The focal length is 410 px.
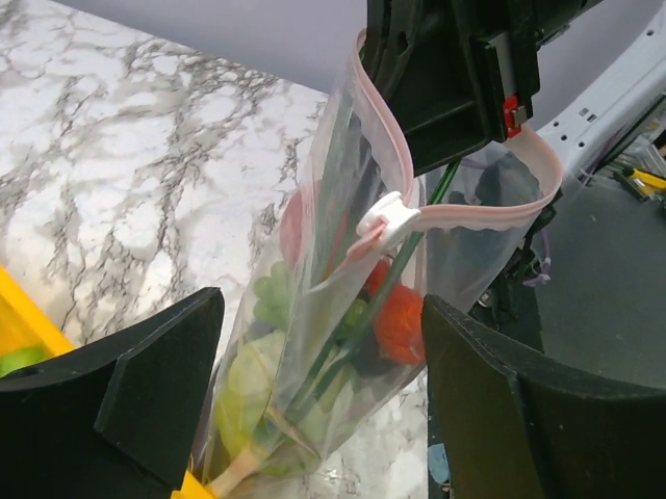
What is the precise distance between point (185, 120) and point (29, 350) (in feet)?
1.20

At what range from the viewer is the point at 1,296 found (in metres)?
0.30

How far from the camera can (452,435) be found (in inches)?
4.30

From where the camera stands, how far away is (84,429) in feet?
0.23

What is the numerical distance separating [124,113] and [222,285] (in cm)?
29.5

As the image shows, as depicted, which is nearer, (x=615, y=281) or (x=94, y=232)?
(x=94, y=232)

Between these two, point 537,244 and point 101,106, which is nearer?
point 101,106

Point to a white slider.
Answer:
(390,218)

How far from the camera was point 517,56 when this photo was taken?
169mm

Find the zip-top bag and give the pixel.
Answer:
[312, 343]

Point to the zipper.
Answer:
(489, 212)

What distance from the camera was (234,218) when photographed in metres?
0.48

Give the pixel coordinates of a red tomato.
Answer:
(402, 322)

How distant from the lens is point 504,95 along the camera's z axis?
17.8 cm

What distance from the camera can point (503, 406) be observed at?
76 millimetres

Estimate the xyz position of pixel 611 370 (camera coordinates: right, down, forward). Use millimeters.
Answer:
(337, 142, 492)

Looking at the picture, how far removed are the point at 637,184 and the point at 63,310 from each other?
97.2 cm

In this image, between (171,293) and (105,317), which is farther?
(171,293)

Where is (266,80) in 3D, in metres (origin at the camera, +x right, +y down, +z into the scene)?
(-0.115, -0.290, 0.677)

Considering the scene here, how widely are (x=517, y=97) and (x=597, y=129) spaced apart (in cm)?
29.0

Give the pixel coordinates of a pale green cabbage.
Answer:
(245,384)

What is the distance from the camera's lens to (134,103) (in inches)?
21.71
